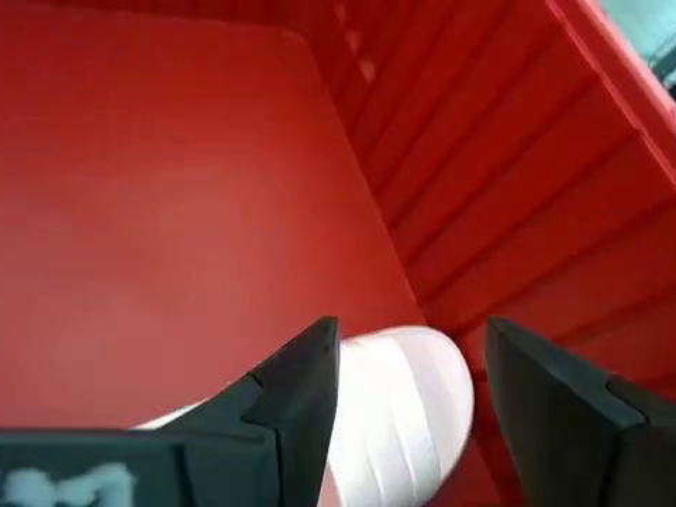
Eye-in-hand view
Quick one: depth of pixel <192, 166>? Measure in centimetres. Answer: Approximately 31.8 centimetres.
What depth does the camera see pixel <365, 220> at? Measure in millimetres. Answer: It's roughly 351 millimetres from the lens.
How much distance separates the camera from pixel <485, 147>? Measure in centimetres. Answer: It's roughly 25.5 centimetres from the lens.
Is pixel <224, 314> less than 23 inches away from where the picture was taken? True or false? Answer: true
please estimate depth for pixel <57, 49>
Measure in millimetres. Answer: 322 millimetres.
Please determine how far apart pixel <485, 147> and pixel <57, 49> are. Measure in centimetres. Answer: About 29.5 centimetres.
